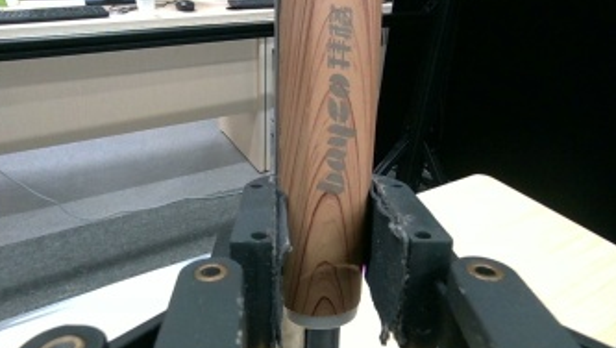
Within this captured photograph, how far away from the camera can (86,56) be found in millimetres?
1278

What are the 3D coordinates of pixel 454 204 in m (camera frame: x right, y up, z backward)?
(0.233, -0.049, -0.652)

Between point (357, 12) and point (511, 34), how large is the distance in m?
1.34

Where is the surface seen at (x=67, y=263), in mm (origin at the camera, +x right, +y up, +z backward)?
(-817, -305, -1309)

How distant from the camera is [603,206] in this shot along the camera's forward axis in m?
1.11

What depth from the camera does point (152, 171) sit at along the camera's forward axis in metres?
1.83

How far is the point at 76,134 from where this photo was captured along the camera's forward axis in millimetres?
1375

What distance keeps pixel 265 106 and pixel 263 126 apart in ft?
0.32

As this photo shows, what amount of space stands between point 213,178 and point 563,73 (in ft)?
4.49

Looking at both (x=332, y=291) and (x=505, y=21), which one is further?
(x=505, y=21)

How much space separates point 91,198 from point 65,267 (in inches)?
15.41

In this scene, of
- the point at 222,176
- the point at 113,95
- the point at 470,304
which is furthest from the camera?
the point at 222,176

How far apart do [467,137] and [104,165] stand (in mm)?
1576

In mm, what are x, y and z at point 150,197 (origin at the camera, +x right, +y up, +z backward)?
(-669, -98, -1665)

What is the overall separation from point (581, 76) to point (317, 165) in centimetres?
125.6

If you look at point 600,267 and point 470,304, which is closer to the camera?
point 470,304

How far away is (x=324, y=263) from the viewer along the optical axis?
0.10 meters

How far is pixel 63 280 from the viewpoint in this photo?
49.17 inches

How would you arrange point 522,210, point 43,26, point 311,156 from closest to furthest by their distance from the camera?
point 311,156
point 522,210
point 43,26

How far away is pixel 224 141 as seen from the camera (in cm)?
215.3

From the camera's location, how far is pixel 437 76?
1457 millimetres

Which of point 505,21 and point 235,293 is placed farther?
point 505,21

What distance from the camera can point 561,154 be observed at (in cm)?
118.1
